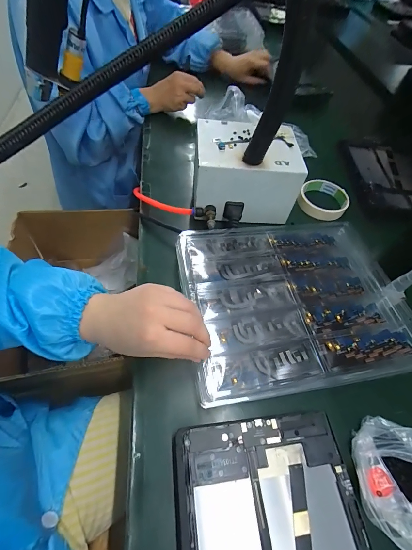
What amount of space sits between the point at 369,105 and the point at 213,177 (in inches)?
45.61

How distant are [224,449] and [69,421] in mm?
309

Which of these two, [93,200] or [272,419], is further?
[93,200]

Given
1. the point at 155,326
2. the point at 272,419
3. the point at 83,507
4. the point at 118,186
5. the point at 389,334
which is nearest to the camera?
the point at 155,326

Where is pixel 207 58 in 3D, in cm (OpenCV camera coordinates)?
(0.3, -60.6, 77.1)

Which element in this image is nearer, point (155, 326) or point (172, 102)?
point (155, 326)

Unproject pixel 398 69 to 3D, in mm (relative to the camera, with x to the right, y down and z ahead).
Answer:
(1205, -1287, 1720)

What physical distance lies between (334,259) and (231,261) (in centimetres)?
15.4

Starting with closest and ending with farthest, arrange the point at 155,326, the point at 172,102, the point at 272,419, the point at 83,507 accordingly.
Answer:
1. the point at 155,326
2. the point at 272,419
3. the point at 83,507
4. the point at 172,102

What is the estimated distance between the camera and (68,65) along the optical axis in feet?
0.91

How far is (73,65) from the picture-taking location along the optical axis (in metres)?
0.28

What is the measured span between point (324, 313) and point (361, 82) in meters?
1.19

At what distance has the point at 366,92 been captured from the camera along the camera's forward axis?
1.11 m

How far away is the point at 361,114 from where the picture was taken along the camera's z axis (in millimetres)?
1185

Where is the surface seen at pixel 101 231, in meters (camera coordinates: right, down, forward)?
(-0.287, -0.119, 0.756)

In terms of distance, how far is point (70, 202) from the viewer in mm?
863

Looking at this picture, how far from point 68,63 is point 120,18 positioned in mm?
442

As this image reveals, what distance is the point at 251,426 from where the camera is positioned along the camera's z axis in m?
0.27

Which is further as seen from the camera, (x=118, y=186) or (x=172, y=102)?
(x=118, y=186)

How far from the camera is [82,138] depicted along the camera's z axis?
602 mm

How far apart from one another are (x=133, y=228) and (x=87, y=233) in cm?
12.1

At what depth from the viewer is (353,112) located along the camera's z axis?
1.19 meters

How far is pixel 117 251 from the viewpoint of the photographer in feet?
2.65
